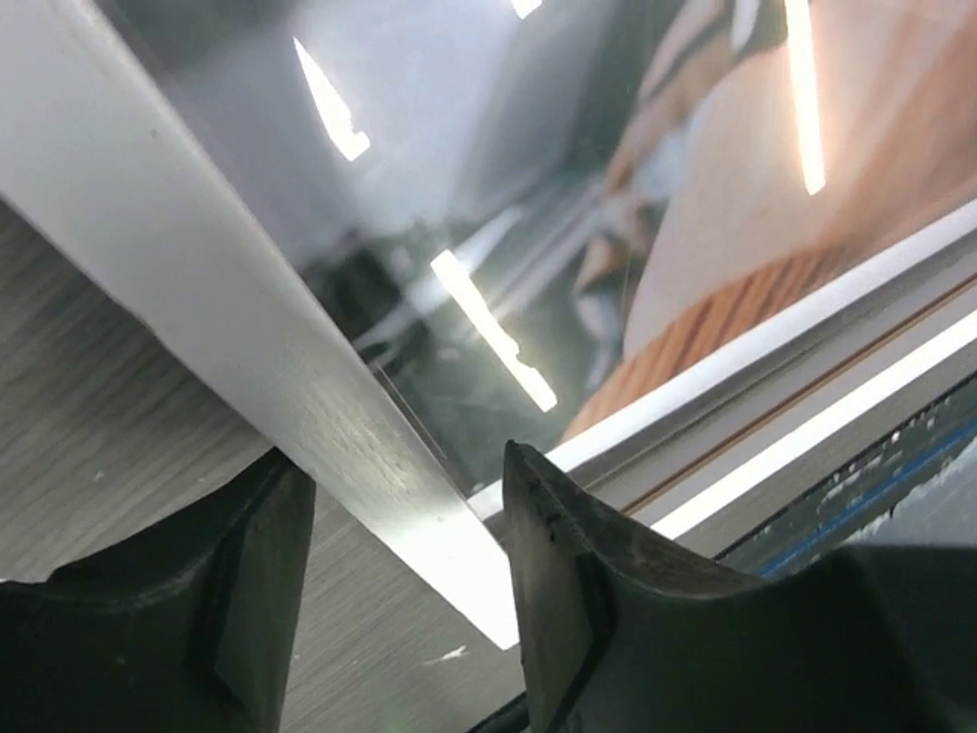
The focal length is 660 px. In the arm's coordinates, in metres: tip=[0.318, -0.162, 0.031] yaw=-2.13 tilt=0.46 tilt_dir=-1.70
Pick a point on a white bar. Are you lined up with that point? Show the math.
White bar: pixel (20, 80)
Going straight down, the gripper lands at: (406, 449)
Gap right in the picture ≈ -0.050 m
Gap up in the picture ≈ 0.086 m
Picture right, in the arm's axes = (cos(yaw), sin(yaw)) = (cos(-2.13), sin(-2.13)) = (-0.531, -0.848)
Picture up, in the arm's axes = (-sin(yaw), cos(yaw)) = (0.848, -0.531)
Move = gap right × picture right + gap up × picture up = -0.050 × (-0.531, -0.848) + 0.086 × (0.848, -0.531) = (0.099, -0.003) m
New position = tip + move = (0.318, -0.162) + (0.099, -0.003) = (0.417, -0.165) m
Length of the move = √(0.099² + (-0.003)²) = 0.099 m
Lined up (within 0.02 m)? 0.099 ≥ 0.02, so no
